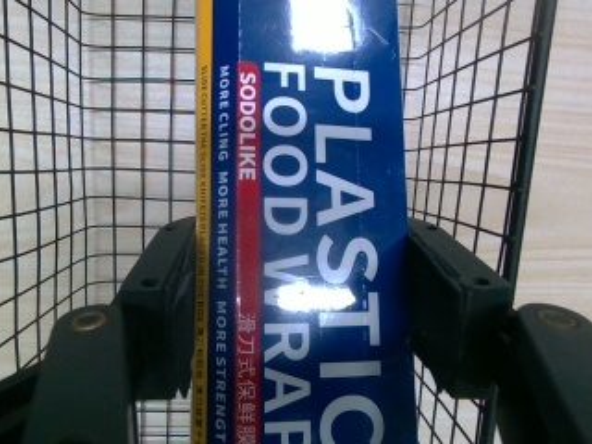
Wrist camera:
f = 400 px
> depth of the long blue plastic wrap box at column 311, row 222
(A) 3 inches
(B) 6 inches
A
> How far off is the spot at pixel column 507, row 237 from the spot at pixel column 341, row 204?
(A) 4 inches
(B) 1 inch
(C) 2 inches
C
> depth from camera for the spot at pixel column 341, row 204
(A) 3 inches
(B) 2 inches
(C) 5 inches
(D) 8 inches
A
